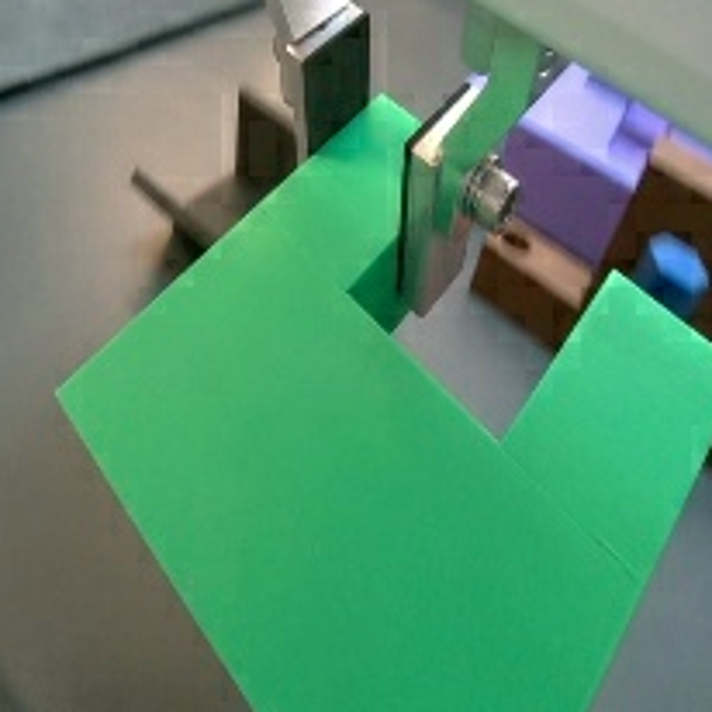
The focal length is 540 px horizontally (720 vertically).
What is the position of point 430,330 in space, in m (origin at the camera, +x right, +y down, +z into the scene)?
(0.043, -0.011, 0.310)

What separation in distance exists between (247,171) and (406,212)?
9.57 inches

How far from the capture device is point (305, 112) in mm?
137

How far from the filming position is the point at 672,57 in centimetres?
6.2

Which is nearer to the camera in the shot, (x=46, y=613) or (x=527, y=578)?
(x=527, y=578)

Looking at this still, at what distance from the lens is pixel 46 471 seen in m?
0.220

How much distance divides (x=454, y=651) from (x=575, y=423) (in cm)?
4.3

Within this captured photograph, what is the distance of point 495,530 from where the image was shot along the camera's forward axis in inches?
3.97

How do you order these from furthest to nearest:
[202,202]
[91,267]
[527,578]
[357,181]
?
[202,202]
[91,267]
[357,181]
[527,578]

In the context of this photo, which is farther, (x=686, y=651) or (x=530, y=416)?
(x=686, y=651)

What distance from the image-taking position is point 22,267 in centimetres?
27.7

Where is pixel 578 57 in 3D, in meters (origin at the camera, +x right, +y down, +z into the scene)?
(0.029, -0.029, 0.069)

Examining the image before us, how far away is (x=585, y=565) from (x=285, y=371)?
0.214 feet

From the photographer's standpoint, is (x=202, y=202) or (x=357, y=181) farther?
(x=202, y=202)

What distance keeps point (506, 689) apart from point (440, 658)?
0.44 inches

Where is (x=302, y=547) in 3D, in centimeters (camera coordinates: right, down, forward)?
(-1.0, 2.7, 10.2)

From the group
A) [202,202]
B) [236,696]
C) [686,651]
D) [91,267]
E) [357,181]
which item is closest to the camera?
[357,181]

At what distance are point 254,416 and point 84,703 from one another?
0.123 meters

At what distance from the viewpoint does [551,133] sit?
1.162 feet

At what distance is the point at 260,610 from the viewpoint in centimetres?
9.8

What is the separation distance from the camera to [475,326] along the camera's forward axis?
12.55 inches

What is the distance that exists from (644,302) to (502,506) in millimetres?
53

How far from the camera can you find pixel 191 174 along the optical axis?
0.349 meters
